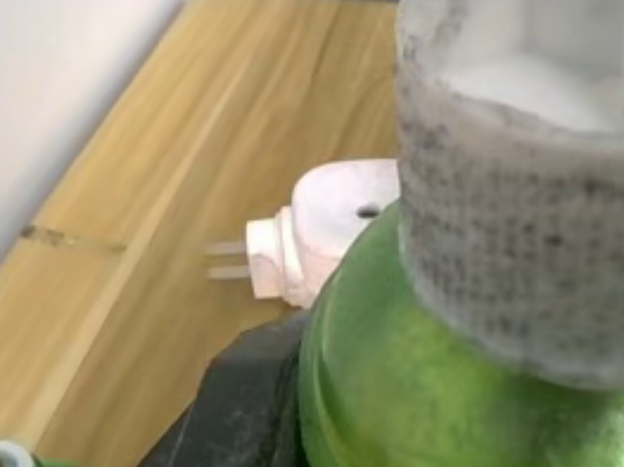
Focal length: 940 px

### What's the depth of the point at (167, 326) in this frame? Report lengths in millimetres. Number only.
340

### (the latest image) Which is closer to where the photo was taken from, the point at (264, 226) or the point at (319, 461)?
point at (319, 461)

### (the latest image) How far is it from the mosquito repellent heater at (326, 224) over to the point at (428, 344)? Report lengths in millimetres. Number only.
276

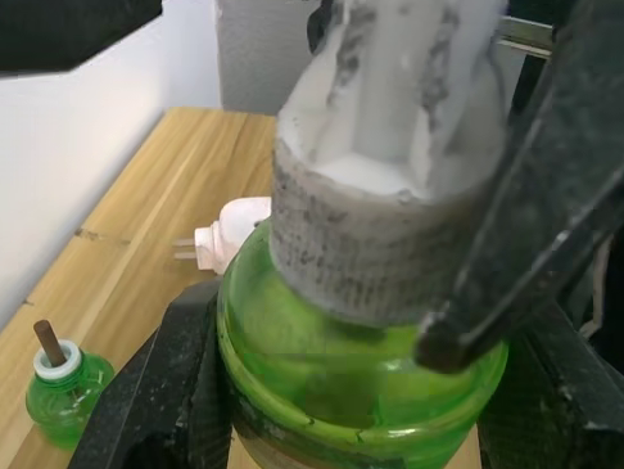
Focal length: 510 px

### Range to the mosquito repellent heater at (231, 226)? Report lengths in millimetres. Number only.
338

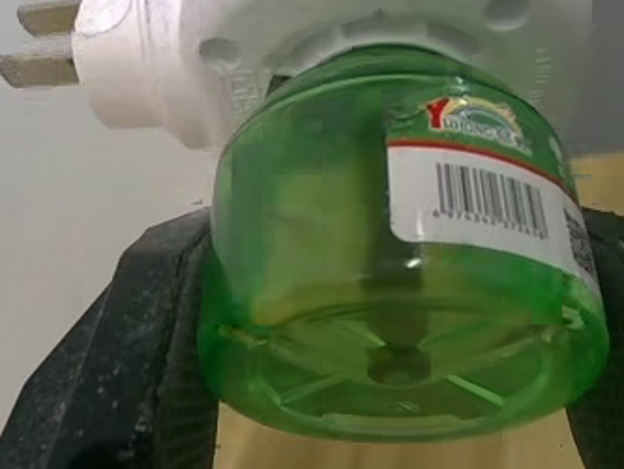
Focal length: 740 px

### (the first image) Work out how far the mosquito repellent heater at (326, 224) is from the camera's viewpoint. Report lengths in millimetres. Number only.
337

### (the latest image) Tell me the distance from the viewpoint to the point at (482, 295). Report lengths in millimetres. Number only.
62

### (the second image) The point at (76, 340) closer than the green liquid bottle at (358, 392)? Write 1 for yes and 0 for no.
0

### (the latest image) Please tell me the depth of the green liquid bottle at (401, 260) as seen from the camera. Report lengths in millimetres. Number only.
61

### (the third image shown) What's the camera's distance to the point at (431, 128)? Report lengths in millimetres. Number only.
67

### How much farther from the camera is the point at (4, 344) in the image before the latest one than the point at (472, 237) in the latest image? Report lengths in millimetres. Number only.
225

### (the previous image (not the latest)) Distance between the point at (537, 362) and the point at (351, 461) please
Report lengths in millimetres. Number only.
27

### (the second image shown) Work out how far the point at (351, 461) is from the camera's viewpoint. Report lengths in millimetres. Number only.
61

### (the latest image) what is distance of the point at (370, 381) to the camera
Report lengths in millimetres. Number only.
74

